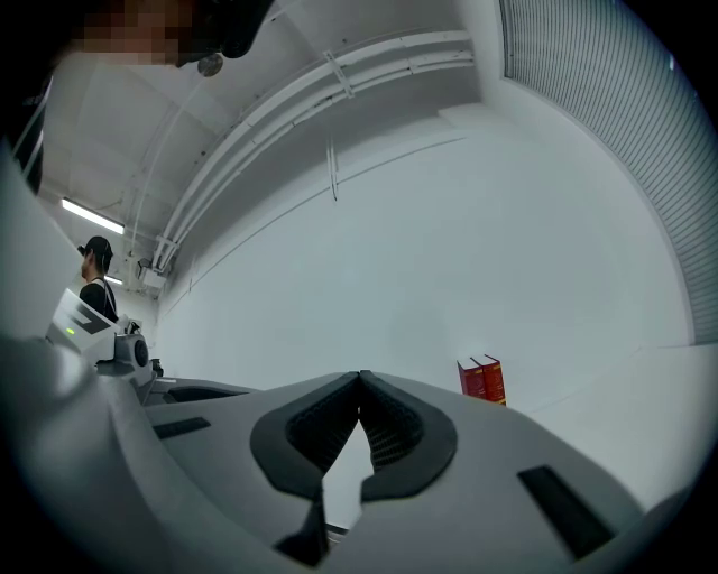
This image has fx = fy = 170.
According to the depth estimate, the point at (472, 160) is 0.66 m from the camera.
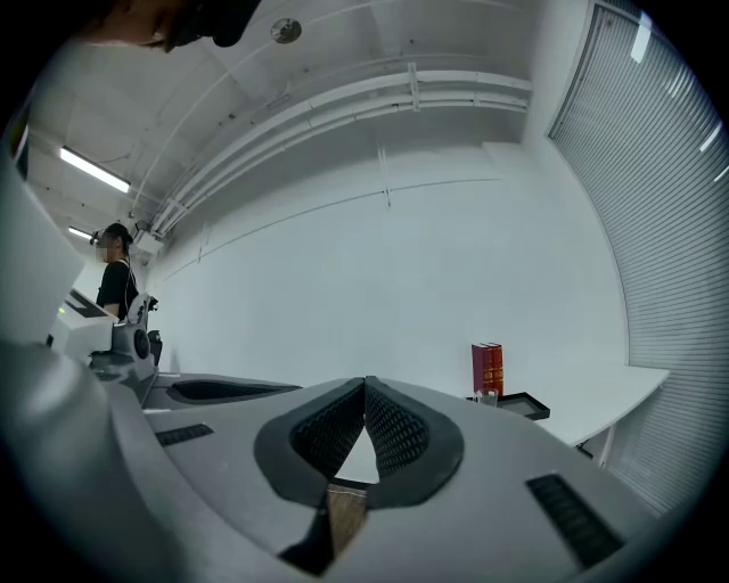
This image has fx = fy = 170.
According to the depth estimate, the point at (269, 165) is 1.59 m from the camera.
